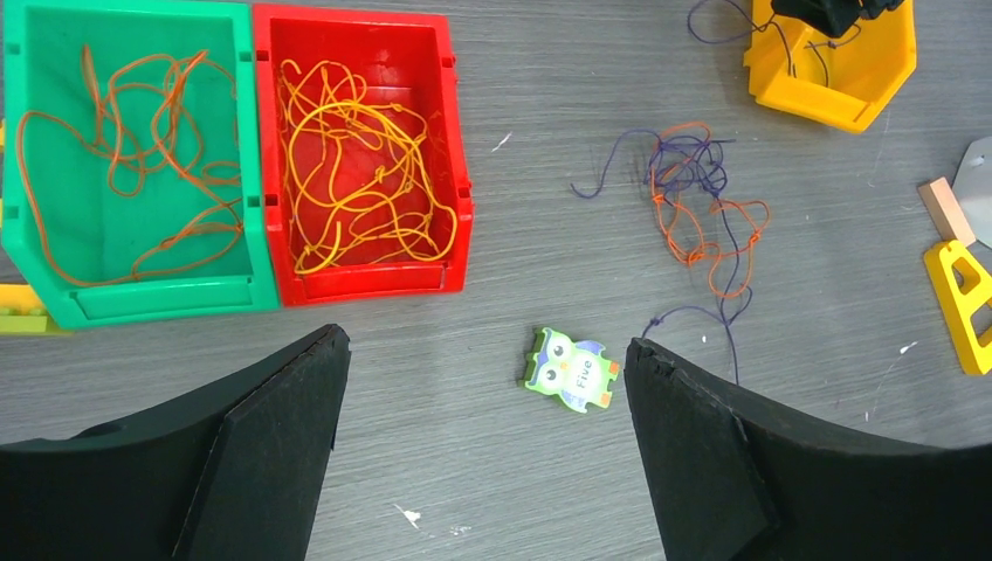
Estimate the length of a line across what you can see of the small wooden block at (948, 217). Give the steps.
Actual size ≈ 7.0 cm
Endpoints: (931, 183), (961, 243)
Apparent size = √((961 − 931)² + (243 − 183)²) = 67 px
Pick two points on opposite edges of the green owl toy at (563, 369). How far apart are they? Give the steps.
Actual size ≈ 6.6 cm
Endpoints: (528, 359), (608, 383)
Apparent size = √((608 − 528)² + (383 − 359)²) = 84 px
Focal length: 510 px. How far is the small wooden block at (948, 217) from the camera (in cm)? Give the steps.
Depth = focal length × actual size / apparent size = 510 × 7.0 / 67 = 53.3 cm
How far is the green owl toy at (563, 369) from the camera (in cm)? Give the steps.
Depth = focal length × actual size / apparent size = 510 × 6.6 / 84 = 40.1 cm
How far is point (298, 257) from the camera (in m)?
0.353
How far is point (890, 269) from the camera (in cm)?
50.4
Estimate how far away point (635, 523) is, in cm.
39.4
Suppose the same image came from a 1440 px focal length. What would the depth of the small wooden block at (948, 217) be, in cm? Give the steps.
Depth = focal length × actual size / apparent size = 1440 × 7.0 / 67 = 150.4 cm
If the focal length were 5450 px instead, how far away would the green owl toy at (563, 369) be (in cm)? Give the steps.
Depth = focal length × actual size / apparent size = 5450 × 6.6 / 84 = 428.2 cm
